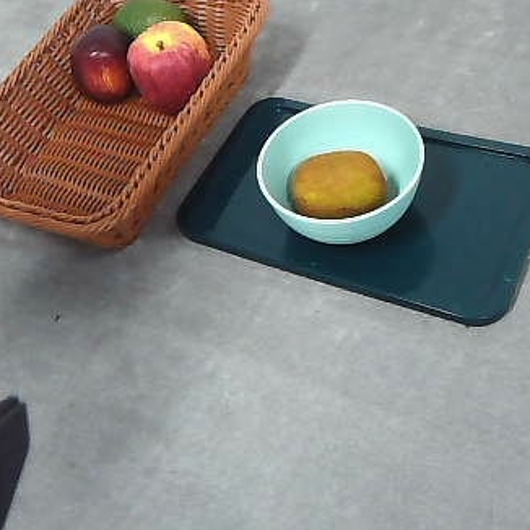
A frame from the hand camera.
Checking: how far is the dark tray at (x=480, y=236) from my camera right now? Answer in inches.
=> The camera sees the dark tray at (x=480, y=236) at a depth of 20.8 in.
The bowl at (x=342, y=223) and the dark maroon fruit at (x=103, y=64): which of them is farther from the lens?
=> Between the bowl at (x=342, y=223) and the dark maroon fruit at (x=103, y=64), the one lying at greater depth is the dark maroon fruit.
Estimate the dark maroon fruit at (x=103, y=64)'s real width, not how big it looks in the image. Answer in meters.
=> The physical width of the dark maroon fruit at (x=103, y=64) comes out to 0.050 m.
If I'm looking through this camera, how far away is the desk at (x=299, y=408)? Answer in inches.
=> The camera is separated from the desk at (x=299, y=408) by 18.6 in.
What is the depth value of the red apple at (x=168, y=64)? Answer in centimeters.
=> Measured from the camera, the red apple at (x=168, y=64) is 60.6 cm away.
